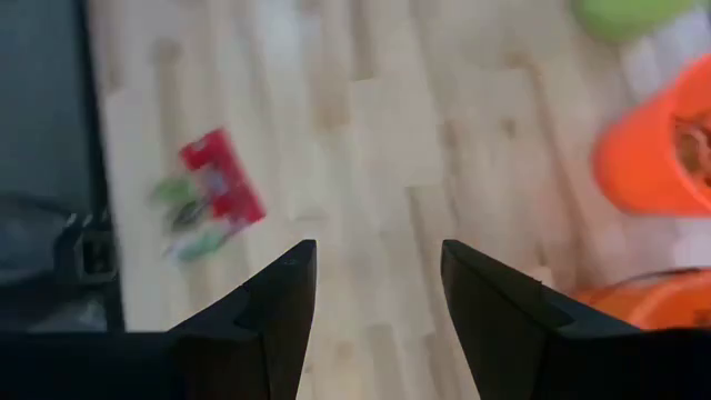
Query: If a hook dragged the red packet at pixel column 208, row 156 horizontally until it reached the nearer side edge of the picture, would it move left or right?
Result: left
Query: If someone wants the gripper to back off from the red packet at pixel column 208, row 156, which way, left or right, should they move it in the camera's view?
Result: right
